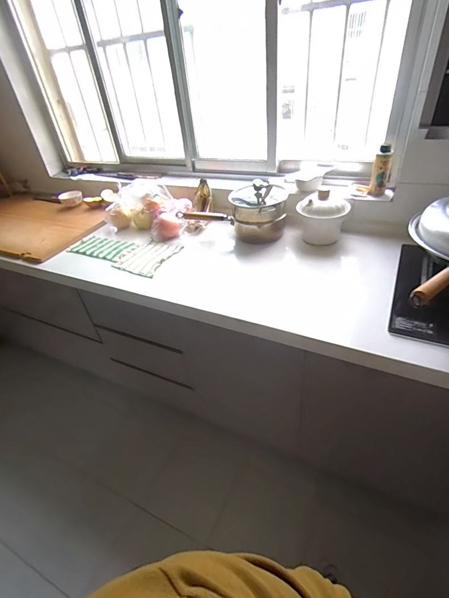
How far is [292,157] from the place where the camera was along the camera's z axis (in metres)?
1.355

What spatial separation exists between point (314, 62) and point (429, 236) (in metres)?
0.823

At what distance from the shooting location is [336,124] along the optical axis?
127.1cm

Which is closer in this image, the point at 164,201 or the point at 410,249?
the point at 410,249

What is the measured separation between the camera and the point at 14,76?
1446mm

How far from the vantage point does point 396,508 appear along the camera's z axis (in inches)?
38.85

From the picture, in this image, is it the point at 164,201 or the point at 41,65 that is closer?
the point at 164,201

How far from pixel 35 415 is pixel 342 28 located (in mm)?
2239

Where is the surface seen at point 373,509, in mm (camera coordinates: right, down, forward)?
(480, 679, 1029)

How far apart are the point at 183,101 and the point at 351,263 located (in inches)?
38.49

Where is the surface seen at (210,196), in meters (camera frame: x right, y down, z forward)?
(-0.061, -0.448, 1.400)

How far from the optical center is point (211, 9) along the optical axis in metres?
1.340

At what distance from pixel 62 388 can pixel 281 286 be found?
4.533 feet

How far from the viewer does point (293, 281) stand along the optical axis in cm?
127.2

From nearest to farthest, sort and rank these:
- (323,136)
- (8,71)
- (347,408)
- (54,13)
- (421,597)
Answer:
(421,597), (347,408), (323,136), (8,71), (54,13)

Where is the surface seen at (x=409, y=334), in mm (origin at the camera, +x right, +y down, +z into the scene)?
(453, 87, 783)

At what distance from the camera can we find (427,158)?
3.308 ft

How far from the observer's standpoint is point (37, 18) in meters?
1.550

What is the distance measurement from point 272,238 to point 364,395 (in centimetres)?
66.1

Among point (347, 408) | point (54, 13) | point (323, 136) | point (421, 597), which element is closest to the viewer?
point (421, 597)

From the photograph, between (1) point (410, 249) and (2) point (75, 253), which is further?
(2) point (75, 253)

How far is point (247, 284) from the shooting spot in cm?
132.1

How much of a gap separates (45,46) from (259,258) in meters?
1.603
